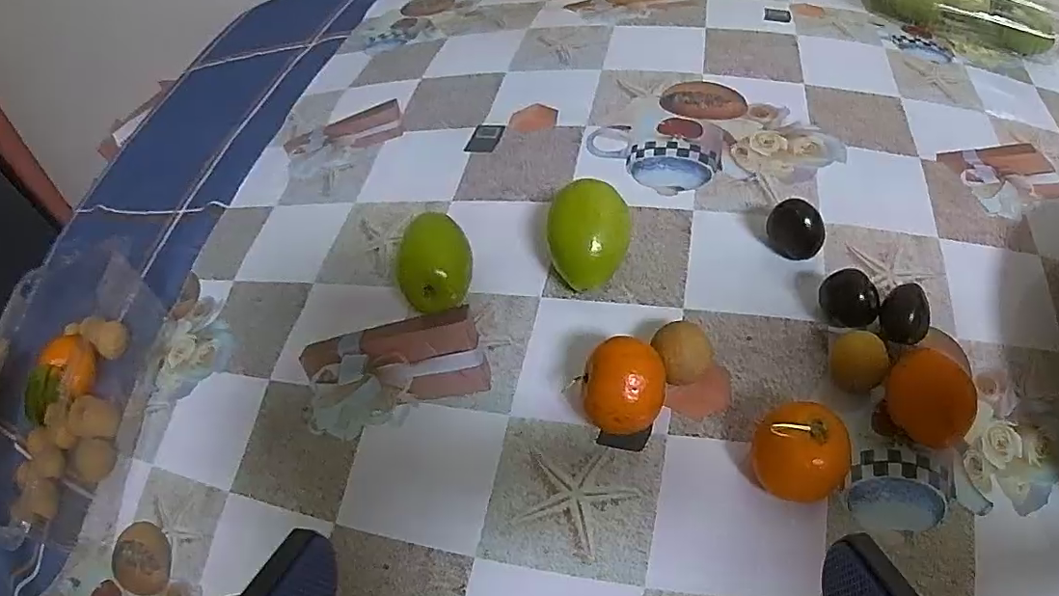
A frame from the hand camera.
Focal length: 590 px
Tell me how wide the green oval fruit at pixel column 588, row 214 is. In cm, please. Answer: 3.7 centimetres
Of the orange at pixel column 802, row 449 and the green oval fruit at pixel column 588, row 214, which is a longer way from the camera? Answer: The green oval fruit
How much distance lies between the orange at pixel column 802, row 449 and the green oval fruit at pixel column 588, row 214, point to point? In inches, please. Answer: 5.4 inches
